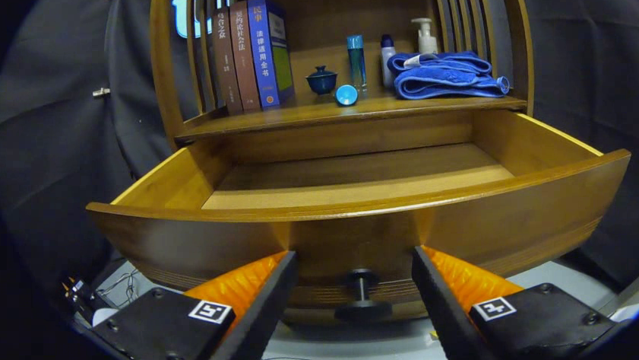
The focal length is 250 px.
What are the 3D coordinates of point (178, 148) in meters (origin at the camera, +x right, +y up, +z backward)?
(-0.223, 0.048, -0.344)

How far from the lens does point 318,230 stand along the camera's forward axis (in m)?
0.131

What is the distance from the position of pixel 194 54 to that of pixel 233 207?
31.6 cm

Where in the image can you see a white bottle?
[386, 55]

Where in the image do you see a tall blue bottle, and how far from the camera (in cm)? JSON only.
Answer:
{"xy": [356, 61], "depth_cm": 47.1}

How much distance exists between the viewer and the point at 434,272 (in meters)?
0.101

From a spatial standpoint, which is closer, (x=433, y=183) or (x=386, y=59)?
(x=433, y=183)

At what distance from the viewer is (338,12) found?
48.8cm

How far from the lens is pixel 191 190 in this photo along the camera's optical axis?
1.127ft

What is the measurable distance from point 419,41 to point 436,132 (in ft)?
0.831

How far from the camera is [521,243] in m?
0.127

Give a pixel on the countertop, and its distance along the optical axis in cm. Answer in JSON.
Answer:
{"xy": [347, 113], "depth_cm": 29.4}

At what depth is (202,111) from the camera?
412 mm

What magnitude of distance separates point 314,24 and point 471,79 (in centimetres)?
44.4

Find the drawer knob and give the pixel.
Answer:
(361, 298)

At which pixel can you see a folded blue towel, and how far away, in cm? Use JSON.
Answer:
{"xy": [446, 75], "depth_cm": 28.7}

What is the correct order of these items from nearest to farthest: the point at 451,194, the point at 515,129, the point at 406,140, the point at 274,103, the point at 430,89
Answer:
the point at 451,194 → the point at 515,129 → the point at 430,89 → the point at 406,140 → the point at 274,103

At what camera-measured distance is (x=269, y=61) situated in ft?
1.418

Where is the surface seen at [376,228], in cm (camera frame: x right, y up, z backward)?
(2.9, -3.0, -12.7)

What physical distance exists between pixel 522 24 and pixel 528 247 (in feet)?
1.038

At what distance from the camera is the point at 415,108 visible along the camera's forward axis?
0.273 metres

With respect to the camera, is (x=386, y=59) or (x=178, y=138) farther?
(x=386, y=59)

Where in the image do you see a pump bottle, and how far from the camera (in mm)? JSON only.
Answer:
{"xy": [424, 36], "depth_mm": 422}
